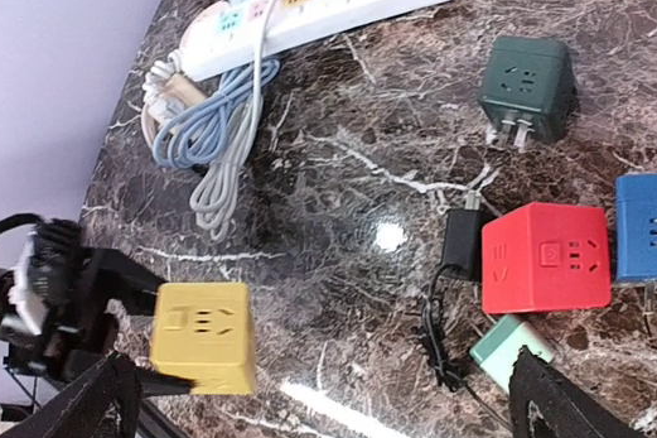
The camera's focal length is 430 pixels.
If the goal is to get the green socket cube at pixel (529, 80) nearer the photo's vertical midline, should I tap its left or right side? -> right
If I nudge the green socket cube at pixel (529, 80) horizontally to increase its separation from the gripper, does it move left or right? -> right
